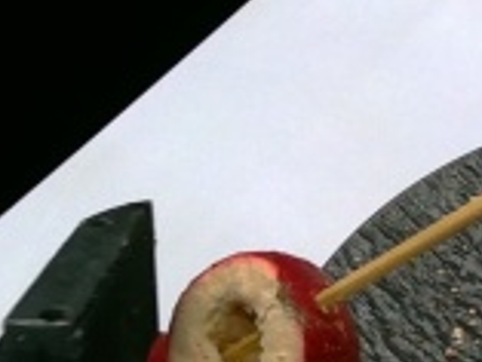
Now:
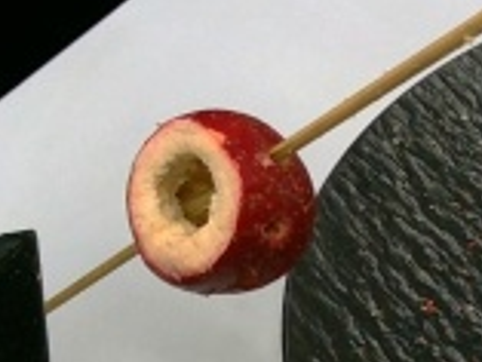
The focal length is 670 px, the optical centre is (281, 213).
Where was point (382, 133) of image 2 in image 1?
[344, 264]
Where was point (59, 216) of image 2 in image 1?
hidden
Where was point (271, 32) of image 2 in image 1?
[248, 150]
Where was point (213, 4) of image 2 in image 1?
[195, 122]
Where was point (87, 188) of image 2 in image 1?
hidden
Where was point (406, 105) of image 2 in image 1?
[367, 235]
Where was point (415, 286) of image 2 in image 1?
out of view
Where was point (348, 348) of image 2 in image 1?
out of view
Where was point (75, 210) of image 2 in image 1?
hidden
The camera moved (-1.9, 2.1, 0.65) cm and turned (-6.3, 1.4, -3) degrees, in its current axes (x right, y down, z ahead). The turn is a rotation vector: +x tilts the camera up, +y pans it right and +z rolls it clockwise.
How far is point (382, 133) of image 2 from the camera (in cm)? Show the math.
Match in image 1: (344, 264)
Lens distortion: small
With the camera's turn undone = (344, 264) rotated by (6.3, -1.4, 3) degrees = (327, 193)
Shift in y = 193 - 133 = 60 px
Pixels from centre = 193 - 213 = -20 px
Depth = (focal length * move down - pixels from centre * move ahead) / shift = (670 * 2.1 - (-20) * 0.65) / 60 = (1407 - (-13)) / 60 = 1420 / 60 = 23.7 cm
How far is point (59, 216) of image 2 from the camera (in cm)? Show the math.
Match in image 1: hidden, so can't triangulate
Estimated depth ~ 33.4 cm
